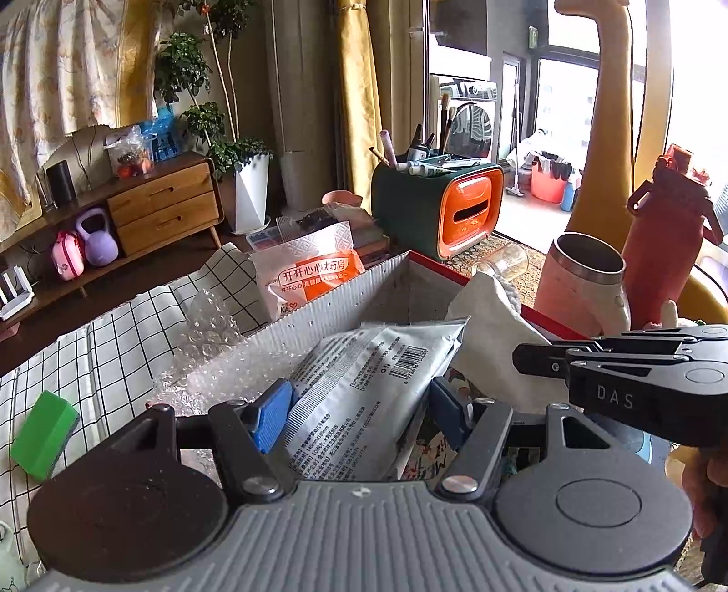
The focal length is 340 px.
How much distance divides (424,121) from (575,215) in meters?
0.861

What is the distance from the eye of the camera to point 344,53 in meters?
1.150

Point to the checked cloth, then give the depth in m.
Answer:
[114,346], 0.370 m

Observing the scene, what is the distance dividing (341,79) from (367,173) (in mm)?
455

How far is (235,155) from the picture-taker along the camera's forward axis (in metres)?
1.346

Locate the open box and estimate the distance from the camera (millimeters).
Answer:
(337, 298), 282 millimeters

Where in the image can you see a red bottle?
(664,237)

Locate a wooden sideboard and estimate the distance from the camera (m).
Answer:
(164, 205), 1.242 m

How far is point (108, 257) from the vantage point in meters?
1.164

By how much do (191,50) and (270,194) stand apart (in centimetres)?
88.3

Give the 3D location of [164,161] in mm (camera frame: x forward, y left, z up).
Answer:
(1333, 941, 669)

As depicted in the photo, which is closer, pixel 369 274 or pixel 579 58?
pixel 369 274

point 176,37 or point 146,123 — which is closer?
point 176,37

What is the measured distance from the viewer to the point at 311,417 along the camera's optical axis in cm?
12.3

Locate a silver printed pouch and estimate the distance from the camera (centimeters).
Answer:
[364, 392], 12.8 centimeters

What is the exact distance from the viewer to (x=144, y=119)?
3.733ft

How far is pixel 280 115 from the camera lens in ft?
4.673

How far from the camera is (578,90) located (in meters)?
1.757

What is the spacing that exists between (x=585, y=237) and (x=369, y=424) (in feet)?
1.045

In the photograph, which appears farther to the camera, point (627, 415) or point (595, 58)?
point (595, 58)

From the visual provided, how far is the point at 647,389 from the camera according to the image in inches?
3.11

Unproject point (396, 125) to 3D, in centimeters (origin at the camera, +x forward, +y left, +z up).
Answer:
(143.6, -16.7, 82.1)
